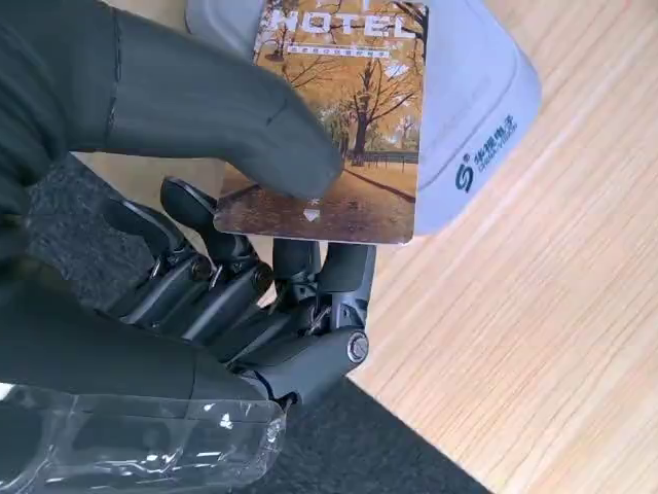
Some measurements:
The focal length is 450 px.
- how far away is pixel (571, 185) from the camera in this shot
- 211 mm.
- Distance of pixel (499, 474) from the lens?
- 223 mm.
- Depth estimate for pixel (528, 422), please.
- 223 mm.
